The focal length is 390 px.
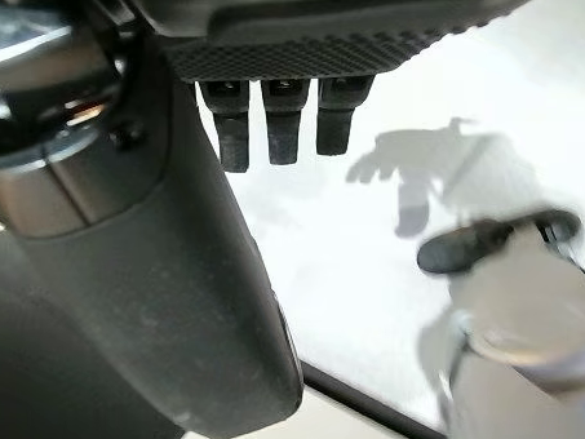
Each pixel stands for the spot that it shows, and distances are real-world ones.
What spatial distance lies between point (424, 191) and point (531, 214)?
0.461 feet

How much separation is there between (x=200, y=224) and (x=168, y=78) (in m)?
0.024

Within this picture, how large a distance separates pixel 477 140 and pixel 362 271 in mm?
245

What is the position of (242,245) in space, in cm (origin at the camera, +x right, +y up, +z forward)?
(-1.0, -0.5, 7.8)

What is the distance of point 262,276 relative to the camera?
0.087 meters

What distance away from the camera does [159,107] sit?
59 millimetres

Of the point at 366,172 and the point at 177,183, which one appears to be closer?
the point at 177,183

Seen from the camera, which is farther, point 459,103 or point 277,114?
point 459,103

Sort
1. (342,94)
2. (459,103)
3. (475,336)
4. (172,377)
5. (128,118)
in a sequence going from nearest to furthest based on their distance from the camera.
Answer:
1. (128,118)
2. (172,377)
3. (342,94)
4. (475,336)
5. (459,103)

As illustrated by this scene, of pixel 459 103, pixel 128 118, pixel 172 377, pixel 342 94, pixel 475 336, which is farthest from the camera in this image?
pixel 459 103

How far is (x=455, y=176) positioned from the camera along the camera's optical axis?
57.9 cm

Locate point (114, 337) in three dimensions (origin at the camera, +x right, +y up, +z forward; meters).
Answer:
(-0.037, -0.024, 0.076)

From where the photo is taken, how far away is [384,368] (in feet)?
2.090

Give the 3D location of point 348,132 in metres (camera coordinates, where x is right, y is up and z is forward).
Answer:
(0.023, 0.037, 0.171)

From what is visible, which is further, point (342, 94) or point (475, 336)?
point (475, 336)

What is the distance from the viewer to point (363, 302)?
2.078 ft

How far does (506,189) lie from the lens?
57.1 centimetres

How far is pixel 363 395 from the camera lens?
2.120ft

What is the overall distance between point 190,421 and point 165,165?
0.078m

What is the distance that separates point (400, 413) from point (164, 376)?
2.149 feet

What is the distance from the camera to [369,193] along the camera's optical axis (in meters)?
0.605

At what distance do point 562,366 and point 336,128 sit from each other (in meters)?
0.199

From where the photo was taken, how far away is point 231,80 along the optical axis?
88mm
